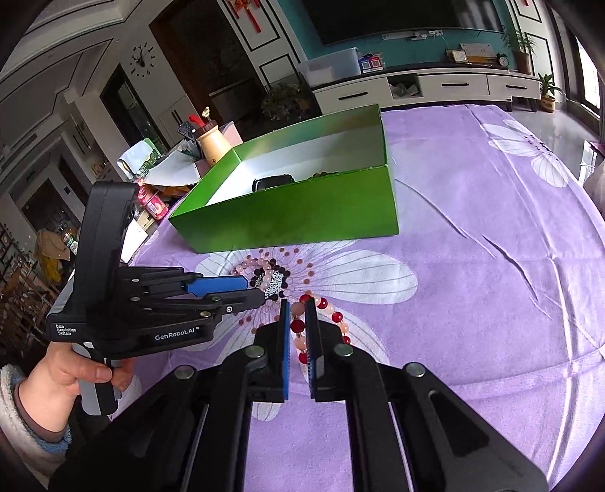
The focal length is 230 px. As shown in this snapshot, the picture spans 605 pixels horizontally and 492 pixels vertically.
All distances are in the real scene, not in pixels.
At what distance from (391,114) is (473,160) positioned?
0.272 metres

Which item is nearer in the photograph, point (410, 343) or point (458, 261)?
point (410, 343)

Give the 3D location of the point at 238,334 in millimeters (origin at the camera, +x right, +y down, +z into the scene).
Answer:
(-56, 81, 198)

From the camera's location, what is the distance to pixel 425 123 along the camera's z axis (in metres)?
0.345

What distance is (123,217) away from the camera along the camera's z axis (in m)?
0.100

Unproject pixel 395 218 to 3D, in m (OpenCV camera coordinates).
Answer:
(0.083, -0.024, 0.189)

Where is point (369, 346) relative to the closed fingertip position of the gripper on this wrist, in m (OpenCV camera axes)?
(0.048, 0.033, 0.016)

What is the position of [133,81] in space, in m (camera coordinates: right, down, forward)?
(-2.234, -2.221, 1.932)

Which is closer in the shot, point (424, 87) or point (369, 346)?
point (369, 346)

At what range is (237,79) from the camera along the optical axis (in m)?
3.024

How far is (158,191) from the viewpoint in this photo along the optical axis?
1.729ft

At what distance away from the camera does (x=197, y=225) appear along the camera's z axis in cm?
26.9

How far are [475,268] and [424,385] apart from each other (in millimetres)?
137

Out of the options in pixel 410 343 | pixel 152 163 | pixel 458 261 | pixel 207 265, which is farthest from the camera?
pixel 152 163

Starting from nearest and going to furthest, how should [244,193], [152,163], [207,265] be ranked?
[207,265] < [244,193] < [152,163]

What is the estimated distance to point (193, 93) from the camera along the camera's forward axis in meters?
2.083

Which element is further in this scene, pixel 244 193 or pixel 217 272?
pixel 244 193

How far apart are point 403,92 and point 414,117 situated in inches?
58.02

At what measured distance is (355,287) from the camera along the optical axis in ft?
0.609

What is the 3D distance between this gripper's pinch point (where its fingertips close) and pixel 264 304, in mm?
89

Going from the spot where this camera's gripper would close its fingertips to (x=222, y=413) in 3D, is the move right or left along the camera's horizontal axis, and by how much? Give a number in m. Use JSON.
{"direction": "left", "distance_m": 0.022}

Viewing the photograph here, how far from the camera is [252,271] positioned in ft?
0.819

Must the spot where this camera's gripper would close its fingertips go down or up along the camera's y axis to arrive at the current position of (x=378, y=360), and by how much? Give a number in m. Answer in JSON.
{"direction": "down", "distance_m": 0.039}

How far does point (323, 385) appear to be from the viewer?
0.066 meters

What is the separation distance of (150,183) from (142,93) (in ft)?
10.073

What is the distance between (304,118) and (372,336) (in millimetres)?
1844

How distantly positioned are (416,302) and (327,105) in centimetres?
186.9
